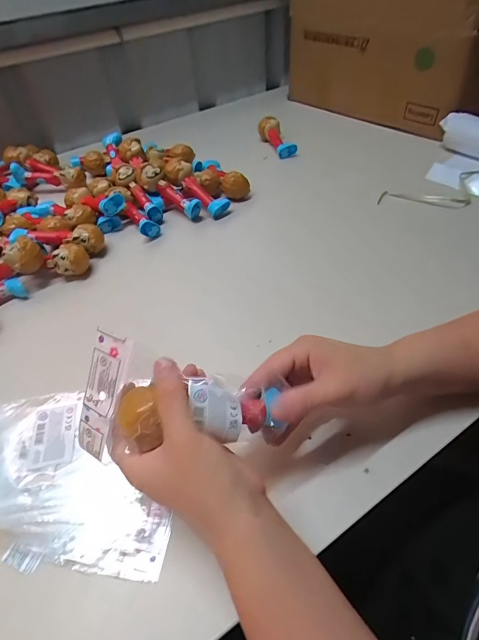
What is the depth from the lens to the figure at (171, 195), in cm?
59.9
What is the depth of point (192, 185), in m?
0.589
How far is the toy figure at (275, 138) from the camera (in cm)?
74.9
